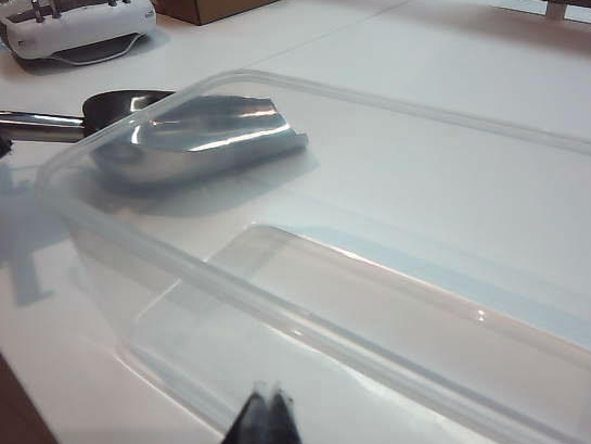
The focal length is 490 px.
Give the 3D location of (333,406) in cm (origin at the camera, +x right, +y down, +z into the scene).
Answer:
(1.7, 8.4, 22.7)

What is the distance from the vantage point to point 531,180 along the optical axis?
1.163ft

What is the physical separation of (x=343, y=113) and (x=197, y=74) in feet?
0.645

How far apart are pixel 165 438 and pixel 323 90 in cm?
37.4

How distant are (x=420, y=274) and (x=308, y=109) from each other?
23.8cm

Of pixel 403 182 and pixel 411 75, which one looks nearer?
pixel 403 182

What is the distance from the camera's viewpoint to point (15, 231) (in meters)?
0.350

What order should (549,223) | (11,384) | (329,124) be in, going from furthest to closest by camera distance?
(329,124) > (549,223) > (11,384)

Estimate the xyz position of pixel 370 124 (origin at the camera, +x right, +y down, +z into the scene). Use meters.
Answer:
(0.067, -0.088, 0.440)

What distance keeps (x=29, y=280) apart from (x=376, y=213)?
8.83 inches

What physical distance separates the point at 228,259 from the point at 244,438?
22.9 centimetres

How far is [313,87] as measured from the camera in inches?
20.20

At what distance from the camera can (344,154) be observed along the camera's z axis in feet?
1.319

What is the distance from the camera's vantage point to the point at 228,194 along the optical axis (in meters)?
0.368

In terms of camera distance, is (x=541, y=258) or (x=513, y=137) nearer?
(x=541, y=258)

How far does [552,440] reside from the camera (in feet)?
0.681

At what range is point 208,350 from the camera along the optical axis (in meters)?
0.258

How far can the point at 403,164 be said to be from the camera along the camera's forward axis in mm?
384

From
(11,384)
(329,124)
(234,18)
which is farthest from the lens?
(234,18)

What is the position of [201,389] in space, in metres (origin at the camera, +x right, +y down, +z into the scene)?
(-0.045, 0.080, 0.240)

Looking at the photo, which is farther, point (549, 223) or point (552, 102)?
point (552, 102)

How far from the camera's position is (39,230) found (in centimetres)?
34.9

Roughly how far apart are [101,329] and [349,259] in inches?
5.76
